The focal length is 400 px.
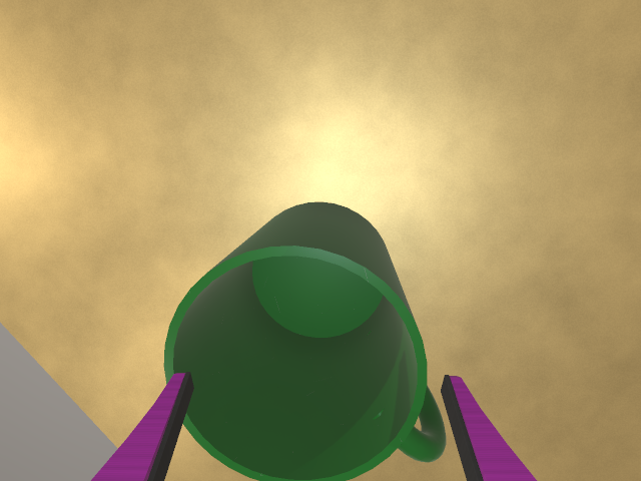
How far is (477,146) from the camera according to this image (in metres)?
0.211

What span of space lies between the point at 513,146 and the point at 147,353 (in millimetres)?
242

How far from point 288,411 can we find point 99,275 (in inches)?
5.87

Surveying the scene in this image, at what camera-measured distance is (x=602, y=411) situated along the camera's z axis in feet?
0.778

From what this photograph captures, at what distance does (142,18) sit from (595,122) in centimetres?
23.8

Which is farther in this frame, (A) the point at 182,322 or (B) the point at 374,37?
(B) the point at 374,37

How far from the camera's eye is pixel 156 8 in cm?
20.9

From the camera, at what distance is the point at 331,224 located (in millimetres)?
158

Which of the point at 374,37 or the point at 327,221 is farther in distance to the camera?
the point at 374,37

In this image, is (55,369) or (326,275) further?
(55,369)

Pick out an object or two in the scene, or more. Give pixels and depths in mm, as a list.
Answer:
- mug (304, 353): 216 mm

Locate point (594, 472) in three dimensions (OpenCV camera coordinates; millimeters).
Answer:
(166, 141, 246)

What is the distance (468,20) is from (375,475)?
26.7 centimetres

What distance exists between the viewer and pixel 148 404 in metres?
0.258

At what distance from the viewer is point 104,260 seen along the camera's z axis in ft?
0.787

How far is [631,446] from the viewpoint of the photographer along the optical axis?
0.241 m

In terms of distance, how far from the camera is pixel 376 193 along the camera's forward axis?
220 mm

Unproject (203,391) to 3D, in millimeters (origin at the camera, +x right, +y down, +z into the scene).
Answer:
(-42, 54, 145)
